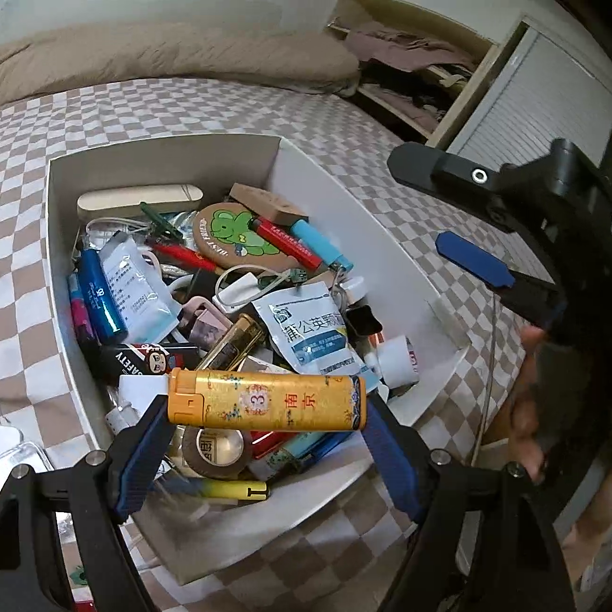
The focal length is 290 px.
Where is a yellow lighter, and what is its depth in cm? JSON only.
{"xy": [203, 398], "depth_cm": 10.2}
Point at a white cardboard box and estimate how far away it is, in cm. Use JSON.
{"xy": [407, 304], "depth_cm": 24.4}
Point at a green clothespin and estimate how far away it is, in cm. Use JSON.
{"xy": [162, 228], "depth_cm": 23.6}
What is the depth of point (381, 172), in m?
0.605
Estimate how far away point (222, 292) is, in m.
0.218
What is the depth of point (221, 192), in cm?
32.4
